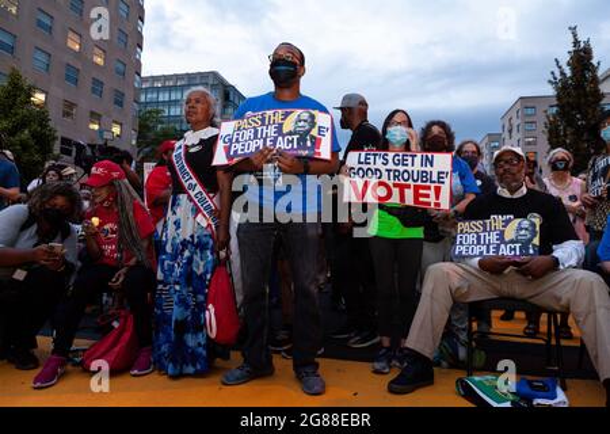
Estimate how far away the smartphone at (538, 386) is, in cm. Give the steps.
Edges: (529, 385), (548, 385)
Actual span across the view ≈ 11.8 cm
Span in pixels = 548 - 529 = 19 px
Focal length ≈ 400 px
Depth = focal length · actual span / span in pixels = 400 · 11.8 / 19 = 248.4 cm
